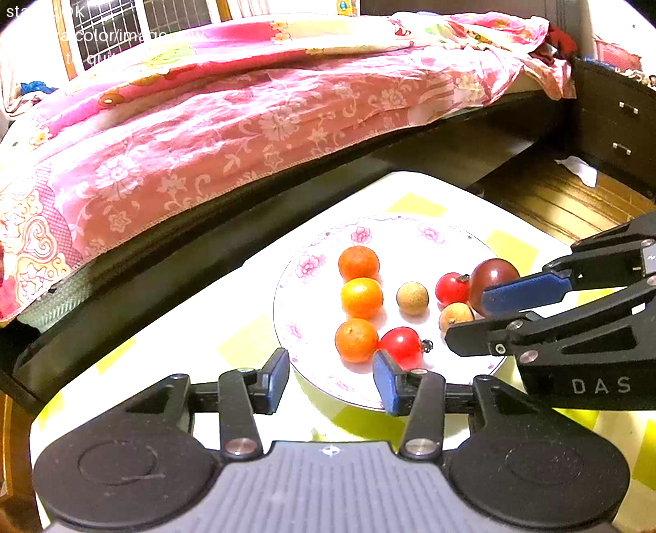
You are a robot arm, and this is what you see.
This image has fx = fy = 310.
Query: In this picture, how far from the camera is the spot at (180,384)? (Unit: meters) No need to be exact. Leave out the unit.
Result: 0.09
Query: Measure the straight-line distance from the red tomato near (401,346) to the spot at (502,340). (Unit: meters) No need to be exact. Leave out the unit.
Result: 0.08
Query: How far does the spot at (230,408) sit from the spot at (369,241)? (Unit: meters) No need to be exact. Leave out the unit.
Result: 0.22
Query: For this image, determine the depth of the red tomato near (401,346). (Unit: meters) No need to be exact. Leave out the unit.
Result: 0.18
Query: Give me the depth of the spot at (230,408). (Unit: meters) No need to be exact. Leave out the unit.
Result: 0.08
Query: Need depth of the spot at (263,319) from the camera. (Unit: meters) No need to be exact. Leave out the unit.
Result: 0.25
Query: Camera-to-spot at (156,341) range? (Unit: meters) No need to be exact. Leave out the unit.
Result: 0.24
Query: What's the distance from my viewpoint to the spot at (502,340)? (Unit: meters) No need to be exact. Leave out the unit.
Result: 0.11
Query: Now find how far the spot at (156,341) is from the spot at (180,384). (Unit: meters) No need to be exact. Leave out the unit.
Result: 0.19
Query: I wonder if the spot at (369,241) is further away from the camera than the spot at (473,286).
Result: Yes
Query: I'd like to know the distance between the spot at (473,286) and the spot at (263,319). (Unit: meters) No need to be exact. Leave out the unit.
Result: 0.17
